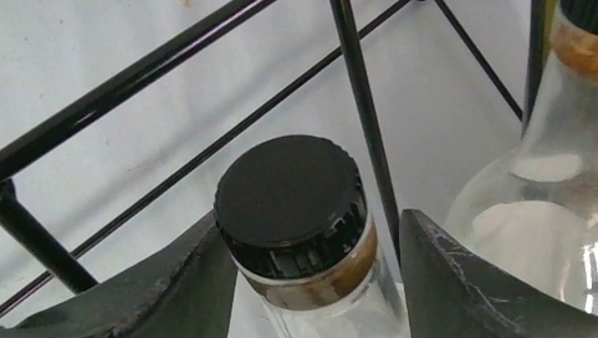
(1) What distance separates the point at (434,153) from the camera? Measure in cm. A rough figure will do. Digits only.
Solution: 35
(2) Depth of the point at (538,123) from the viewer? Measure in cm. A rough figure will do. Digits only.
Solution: 16
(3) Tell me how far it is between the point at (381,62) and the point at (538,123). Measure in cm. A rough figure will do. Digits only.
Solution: 20
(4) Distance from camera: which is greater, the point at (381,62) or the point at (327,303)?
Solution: point at (381,62)
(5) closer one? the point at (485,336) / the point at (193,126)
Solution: point at (485,336)
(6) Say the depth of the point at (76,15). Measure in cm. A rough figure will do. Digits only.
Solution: 31
